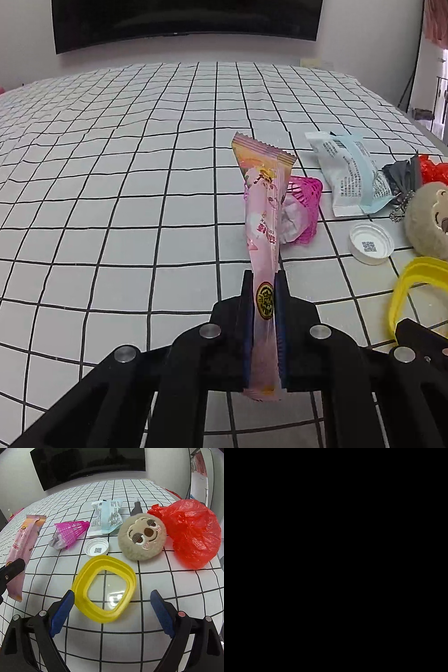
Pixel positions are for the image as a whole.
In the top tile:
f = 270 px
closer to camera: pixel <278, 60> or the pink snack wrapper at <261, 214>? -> pink snack wrapper at <261, 214>
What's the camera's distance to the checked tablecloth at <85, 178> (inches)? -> 10.5
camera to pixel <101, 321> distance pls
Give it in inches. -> 6.4
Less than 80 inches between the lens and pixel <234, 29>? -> Yes.
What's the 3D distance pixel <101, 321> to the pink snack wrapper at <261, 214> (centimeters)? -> 12.9
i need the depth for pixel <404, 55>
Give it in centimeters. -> 108.0
